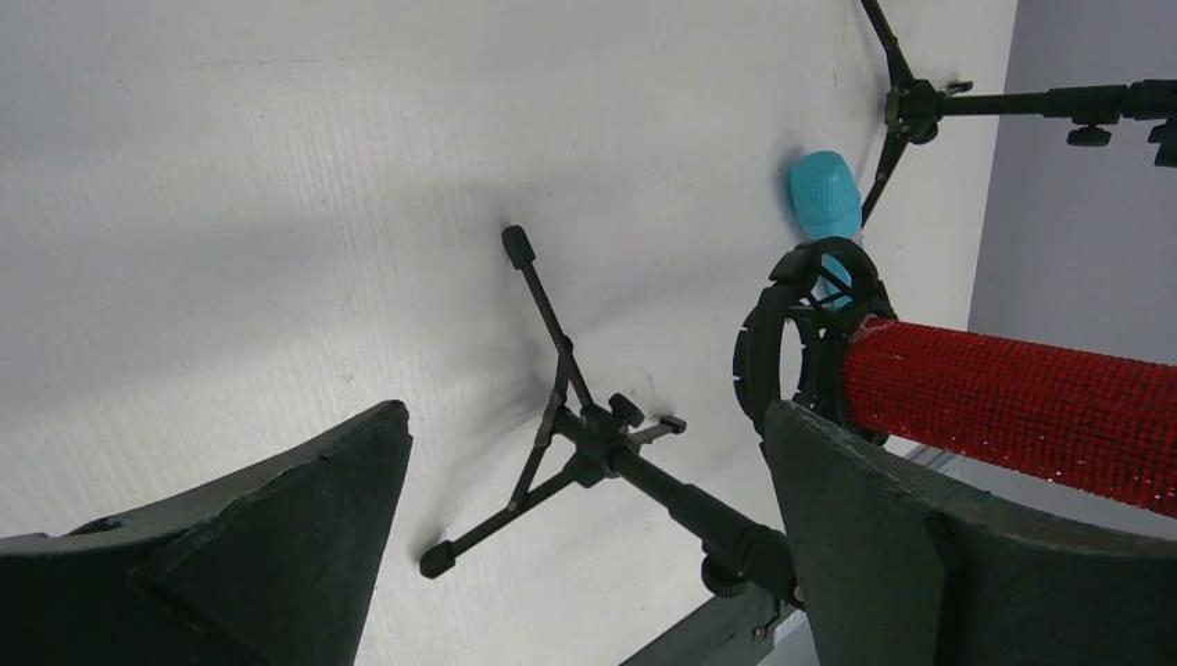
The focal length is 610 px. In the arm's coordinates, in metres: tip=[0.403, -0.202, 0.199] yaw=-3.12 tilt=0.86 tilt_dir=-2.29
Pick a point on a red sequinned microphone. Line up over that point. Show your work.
Red sequinned microphone: at (1052, 412)
Spot straight below the gripper: (365, 294)
Offset right in the image ~ 0.122 m
Offset up in the image ~ -0.010 m
Image right, in the arm's axes = (cos(yaw), sin(yaw)) = (cos(-3.12), sin(-3.12)) = (-1.000, -0.022)
Image up, in the arm's axes = (-sin(yaw), cos(yaw)) = (0.022, -1.000)
Move = offset right * image right + offset up * image up = 0.122 * (-1.000, -0.022) + (-0.010) * (0.022, -1.000) = (-0.122, 0.007) m
Goal = tip + move = (0.403, -0.202) + (-0.122, 0.007) = (0.281, -0.195) m
Distance to move = sqrt((-0.122)**2 + 0.007**2) = 0.122 m
Already lined up (within 0.02 m)? 0.122 >= 0.02, so no
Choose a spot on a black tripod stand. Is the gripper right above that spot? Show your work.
Black tripod stand: at (1097, 104)
Spot straight below the gripper: (365, 294)
Offset right in the image ~ 0.410 m
Offset up in the image ~ 0.098 m
Image right, in the arm's axes = (cos(yaw), sin(yaw)) = (cos(-3.12), sin(-3.12)) = (-1.000, -0.022)
Image up, in the arm's axes = (-sin(yaw), cos(yaw)) = (0.022, -1.000)
Move = offset right * image right + offset up * image up = 0.410 * (-1.000, -0.022) + 0.098 * (0.022, -1.000) = (-0.408, -0.107) m
Goal = tip + move = (0.403, -0.202) + (-0.408, -0.107) = (-0.005, -0.309) m
Distance to move = sqrt((-0.408)**2 + (-0.107)**2) = 0.422 m
Lined up (within 0.02 m)? 0.422 >= 0.02, so no
